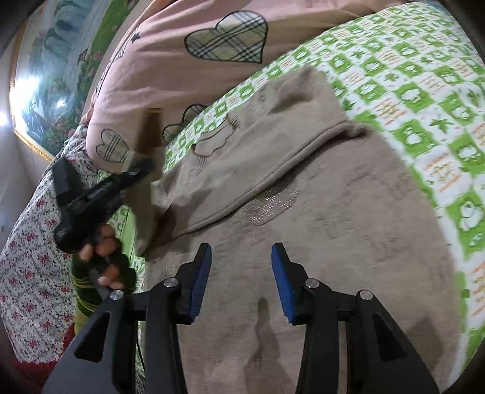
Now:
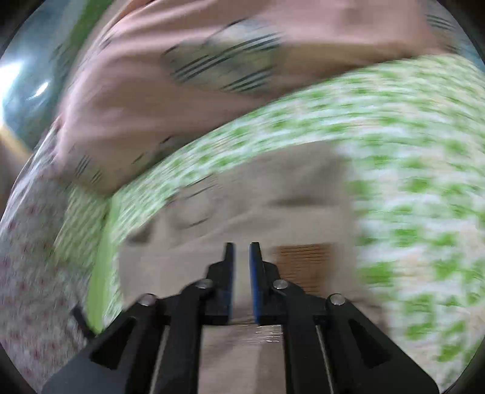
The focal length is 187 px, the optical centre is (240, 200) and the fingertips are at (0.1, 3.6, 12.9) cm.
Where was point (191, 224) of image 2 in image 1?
[211, 152]
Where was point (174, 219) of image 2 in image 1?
[198, 155]
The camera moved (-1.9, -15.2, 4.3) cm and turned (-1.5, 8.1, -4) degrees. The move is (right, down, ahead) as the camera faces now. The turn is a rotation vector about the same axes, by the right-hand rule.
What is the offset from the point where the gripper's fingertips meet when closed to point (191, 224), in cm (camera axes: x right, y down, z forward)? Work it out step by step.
Same point in image 1: (211, 152)
Lens distortion: small
Corrected for the turn = (211, 152) rotated by (1.5, -8.1, 4) degrees = (187, 142)
Disparity in y = 142 - 224 = -82 px
Pixels from centre = 142 - 200 = -58 px
Depth = (focal length × move down - pixels from centre × move ahead) / disparity = (187 × (-15.2) - (-58) × 4.3) / (-82) = (-2842.4 - (-249.4)) / (-82) = -2593 / (-82) = 31.6 cm
Right of the camera ≈ -8.6 cm
Down from the camera ≈ 4.1 cm
From the fingertips = (right, down, depth) - fingertips = (-8.6, 4.1, 31.6) - (0.1, 3.6, 12.9) = (-8.7, 0.5, 18.7) cm
Is that point where the fingertips would close? no
